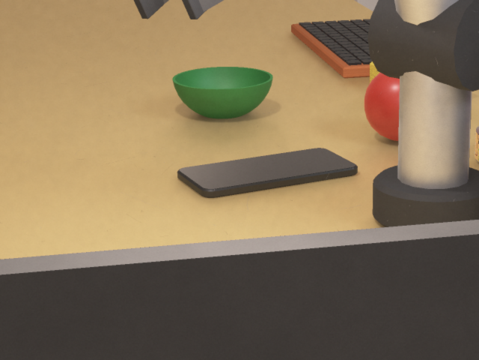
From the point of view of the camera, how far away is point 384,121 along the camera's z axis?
3.973ft

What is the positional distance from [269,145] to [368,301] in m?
0.636

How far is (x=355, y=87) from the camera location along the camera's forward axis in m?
1.465

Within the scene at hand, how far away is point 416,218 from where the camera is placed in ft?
3.187

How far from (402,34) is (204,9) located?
0.255 metres

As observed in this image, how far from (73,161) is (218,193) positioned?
0.608 ft

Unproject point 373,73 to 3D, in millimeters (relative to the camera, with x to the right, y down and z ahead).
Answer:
(156, -125, 1440)

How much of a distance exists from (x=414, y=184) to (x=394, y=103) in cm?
22.7

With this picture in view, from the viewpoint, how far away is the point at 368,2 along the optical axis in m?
4.022

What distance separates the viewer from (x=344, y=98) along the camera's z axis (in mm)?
1414

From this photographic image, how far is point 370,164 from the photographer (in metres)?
1.167

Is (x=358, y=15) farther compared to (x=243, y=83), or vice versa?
(x=358, y=15)

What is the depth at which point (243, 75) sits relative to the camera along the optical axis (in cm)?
139.3

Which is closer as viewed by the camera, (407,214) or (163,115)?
(407,214)

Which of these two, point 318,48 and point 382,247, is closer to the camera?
point 382,247

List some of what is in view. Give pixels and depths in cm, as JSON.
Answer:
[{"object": "phone", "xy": [266, 172], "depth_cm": 112.1}]

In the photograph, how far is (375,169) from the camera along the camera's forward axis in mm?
1153

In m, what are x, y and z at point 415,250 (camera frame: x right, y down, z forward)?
(0.086, 0.034, 0.602)
